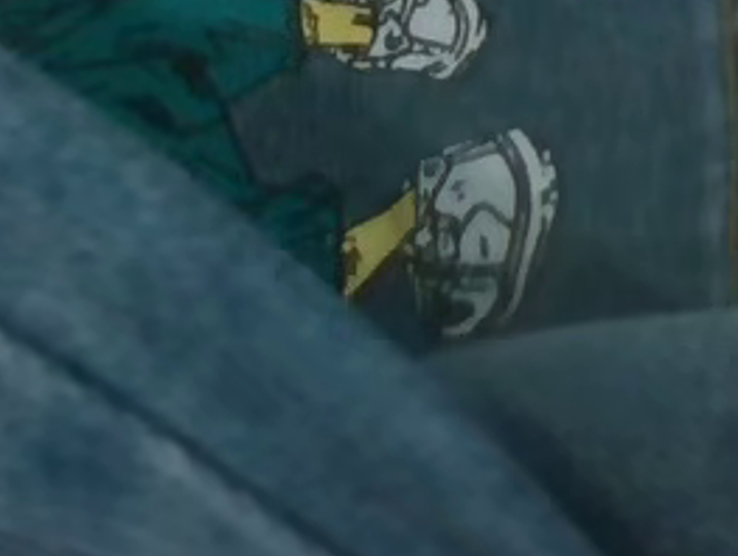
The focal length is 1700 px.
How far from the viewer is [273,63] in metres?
0.238

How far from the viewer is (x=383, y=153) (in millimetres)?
234

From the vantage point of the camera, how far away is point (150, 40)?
0.784ft

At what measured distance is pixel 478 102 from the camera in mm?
233

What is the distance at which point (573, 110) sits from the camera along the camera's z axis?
231 mm

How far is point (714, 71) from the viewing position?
228mm

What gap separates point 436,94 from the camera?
0.770ft

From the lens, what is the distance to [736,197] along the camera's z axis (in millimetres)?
224

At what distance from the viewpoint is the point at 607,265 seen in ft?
0.738

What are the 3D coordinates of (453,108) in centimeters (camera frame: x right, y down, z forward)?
(1.2, -2.3, 23.4)
